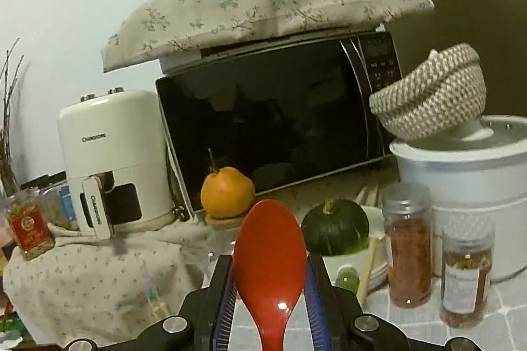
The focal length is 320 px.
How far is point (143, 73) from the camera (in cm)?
76.7
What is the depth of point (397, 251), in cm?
33.2
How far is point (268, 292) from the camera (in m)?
0.108
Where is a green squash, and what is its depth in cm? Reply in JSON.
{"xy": [334, 228], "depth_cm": 41.2}
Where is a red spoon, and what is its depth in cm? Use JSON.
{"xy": [271, 254], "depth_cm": 11.3}
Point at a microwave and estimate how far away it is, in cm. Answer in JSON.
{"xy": [282, 111], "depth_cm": 53.0}
